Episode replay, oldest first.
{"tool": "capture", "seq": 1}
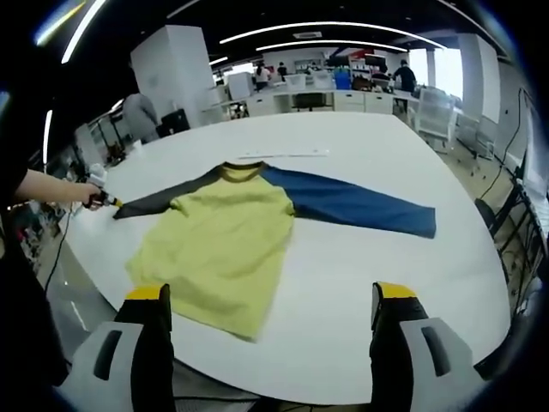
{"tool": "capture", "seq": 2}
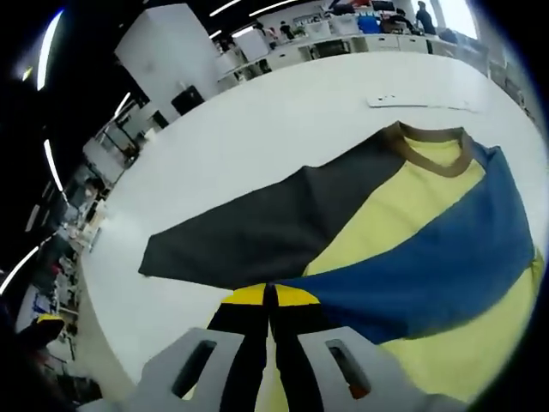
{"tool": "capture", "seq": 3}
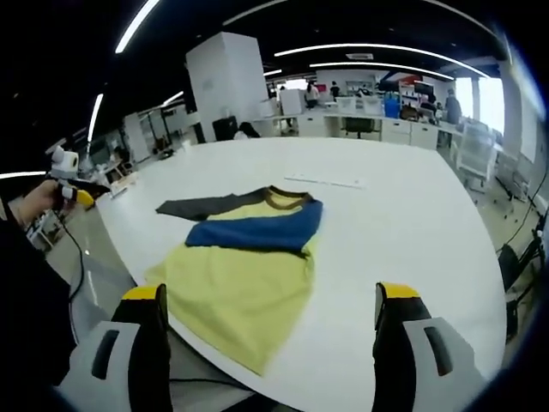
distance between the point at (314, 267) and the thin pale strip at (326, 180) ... 14.2 inches.
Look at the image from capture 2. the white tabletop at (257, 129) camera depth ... 14.4 inches.
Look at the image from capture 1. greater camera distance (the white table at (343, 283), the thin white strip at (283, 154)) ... The thin white strip.
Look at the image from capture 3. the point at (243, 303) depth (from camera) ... 10.9 inches.
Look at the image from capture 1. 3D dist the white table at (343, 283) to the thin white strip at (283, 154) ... 17.2 inches.
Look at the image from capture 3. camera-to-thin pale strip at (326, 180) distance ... 23.4 inches.
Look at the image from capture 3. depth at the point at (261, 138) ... 50.8 inches.
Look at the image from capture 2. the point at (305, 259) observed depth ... 6.3 inches.
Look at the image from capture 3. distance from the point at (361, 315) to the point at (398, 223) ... 10.0 inches.
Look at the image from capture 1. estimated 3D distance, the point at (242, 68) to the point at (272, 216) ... 212.4 inches.
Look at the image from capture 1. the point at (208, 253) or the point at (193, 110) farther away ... The point at (193, 110).
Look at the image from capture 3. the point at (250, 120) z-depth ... 117.5 inches.
